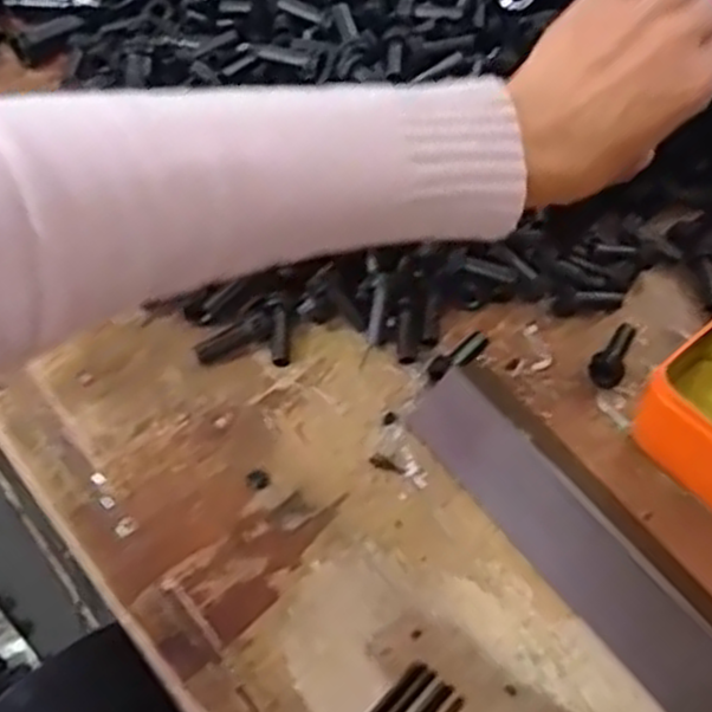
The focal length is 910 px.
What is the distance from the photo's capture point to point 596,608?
0.393 metres

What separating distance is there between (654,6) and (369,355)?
8.53 inches

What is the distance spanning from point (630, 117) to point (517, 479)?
169 millimetres

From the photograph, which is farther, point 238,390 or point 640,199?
point 640,199

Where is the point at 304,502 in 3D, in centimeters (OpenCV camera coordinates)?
(-2.3, 6.7, 42.9)

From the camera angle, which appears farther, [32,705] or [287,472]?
[32,705]

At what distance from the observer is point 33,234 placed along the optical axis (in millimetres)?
301

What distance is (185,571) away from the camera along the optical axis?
41.1 cm

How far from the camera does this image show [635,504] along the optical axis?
0.425m

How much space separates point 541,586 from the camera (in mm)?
404

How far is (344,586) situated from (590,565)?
0.354ft

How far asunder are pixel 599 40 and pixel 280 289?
7.85 inches

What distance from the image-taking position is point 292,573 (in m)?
0.411

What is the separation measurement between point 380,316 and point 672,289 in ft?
0.538

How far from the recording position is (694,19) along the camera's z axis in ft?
1.262

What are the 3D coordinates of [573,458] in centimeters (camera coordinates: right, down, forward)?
(10.6, 4.9, 43.9)

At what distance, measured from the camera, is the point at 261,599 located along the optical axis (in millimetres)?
404

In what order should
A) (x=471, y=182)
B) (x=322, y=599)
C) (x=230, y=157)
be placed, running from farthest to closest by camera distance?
(x=322, y=599) → (x=471, y=182) → (x=230, y=157)

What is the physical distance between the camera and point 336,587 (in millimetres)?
407

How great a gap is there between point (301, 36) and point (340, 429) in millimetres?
245

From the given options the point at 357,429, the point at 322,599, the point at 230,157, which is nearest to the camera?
the point at 230,157

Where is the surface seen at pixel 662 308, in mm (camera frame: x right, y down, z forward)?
(167, -26, 485)

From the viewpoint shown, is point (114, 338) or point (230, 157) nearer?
point (230, 157)
